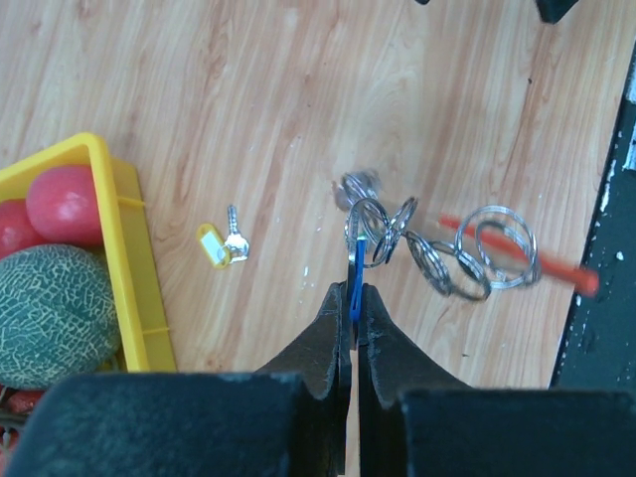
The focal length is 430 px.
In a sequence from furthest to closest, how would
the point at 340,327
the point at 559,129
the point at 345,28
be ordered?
the point at 345,28 > the point at 559,129 > the point at 340,327

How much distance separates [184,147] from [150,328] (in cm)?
17.6

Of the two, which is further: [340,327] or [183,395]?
[340,327]

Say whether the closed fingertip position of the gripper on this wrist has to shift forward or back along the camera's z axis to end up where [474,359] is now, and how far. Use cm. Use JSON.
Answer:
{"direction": "forward", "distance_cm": 17.6}

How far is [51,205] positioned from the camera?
0.389 m

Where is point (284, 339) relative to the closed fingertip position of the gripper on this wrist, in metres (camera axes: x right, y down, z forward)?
(-0.041, 0.070, 0.232)

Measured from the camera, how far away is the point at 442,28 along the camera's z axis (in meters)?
0.361

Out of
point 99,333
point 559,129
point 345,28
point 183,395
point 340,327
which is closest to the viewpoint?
point 183,395

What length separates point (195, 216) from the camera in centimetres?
42.6

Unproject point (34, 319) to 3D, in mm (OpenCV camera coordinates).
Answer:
(-208, 60, 334)

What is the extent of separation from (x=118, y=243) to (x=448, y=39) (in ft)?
1.082

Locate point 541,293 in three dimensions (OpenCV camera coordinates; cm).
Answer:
(17.0, 4.2, 31.2)

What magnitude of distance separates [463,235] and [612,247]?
108 millimetres

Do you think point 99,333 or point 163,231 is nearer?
point 99,333

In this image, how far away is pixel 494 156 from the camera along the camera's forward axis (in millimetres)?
335

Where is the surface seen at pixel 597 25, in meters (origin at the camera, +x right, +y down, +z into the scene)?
(0.220, -0.168, 0.318)

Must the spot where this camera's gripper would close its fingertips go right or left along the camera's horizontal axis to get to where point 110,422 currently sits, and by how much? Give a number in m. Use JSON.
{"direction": "left", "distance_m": 0.028}

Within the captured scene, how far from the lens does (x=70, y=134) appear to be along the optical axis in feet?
1.620

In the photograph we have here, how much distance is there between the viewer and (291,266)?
15.19 inches

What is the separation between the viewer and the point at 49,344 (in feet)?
1.109

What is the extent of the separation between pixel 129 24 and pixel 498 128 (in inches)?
15.85

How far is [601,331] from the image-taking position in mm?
293

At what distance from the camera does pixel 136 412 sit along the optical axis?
0.033 metres

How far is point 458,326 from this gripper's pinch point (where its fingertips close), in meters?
0.213

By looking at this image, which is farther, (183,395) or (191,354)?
(191,354)

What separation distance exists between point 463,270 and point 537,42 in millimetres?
195

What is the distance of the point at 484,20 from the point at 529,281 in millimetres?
221
